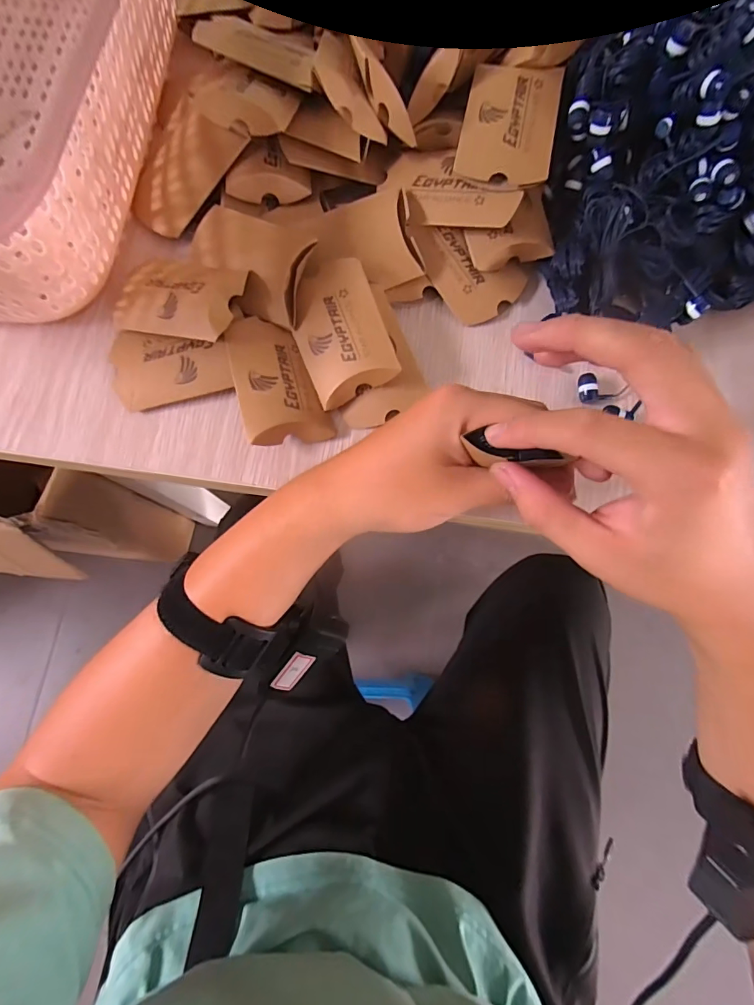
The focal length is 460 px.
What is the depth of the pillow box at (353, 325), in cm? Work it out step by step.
Endpoints: (324, 263), (374, 387)
Actual span ≈ 8.5 cm
Apparent span = sqrt((374 - 324)^2 + (387 - 263)^2) = 134 px
Depth = focal length * actual span / apparent span = 460 * 8.5 / 134 = 29.2 cm
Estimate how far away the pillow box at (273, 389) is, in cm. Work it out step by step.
Endpoints: (248, 317), (279, 444)
Actual span ≈ 8.3 cm
Apparent span = sqrt((279 - 248)^2 + (444 - 317)^2) = 131 px
Depth = focal length * actual span / apparent span = 460 * 8.3 / 131 = 29.1 cm
